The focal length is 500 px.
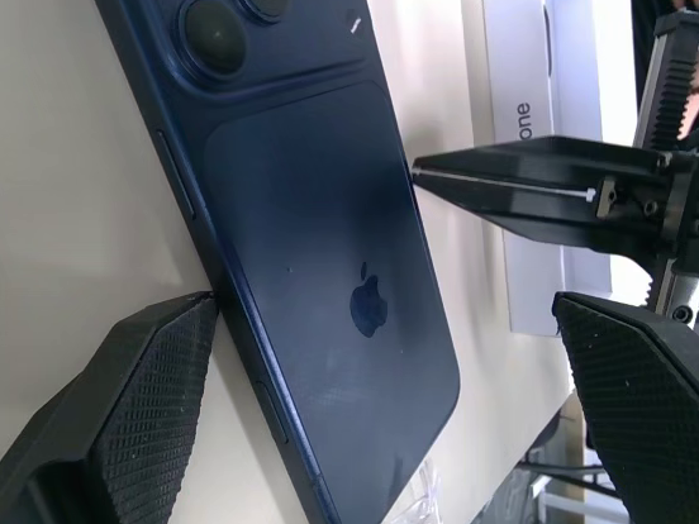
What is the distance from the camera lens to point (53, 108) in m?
0.075

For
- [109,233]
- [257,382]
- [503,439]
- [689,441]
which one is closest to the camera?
[689,441]

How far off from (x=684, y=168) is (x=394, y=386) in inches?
4.06

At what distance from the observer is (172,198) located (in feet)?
0.301

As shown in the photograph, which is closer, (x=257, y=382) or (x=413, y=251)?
(x=257, y=382)

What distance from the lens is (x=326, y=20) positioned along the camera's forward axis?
11.3cm

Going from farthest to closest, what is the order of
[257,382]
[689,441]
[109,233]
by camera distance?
1. [257,382]
2. [109,233]
3. [689,441]

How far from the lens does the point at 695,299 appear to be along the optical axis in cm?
14.2

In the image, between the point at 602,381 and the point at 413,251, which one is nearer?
the point at 602,381

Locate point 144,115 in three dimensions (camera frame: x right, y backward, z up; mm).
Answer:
(-35, -85, 25)

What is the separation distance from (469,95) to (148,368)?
172 mm

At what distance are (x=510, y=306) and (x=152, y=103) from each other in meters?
0.194

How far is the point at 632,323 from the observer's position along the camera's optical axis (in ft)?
0.252

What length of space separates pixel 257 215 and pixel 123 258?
0.026m

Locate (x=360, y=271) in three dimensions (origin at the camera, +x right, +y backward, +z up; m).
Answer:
(0.002, -0.122, -0.002)

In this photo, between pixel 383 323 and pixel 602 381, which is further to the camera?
pixel 383 323

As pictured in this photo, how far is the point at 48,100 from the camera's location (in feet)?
0.245

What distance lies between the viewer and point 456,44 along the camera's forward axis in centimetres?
18.9

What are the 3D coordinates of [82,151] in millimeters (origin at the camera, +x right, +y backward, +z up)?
(-43, -79, 18)

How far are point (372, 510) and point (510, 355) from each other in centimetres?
13.4

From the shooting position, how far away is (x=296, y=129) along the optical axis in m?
0.105

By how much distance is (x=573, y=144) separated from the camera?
5.66 inches

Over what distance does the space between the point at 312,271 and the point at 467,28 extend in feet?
0.464
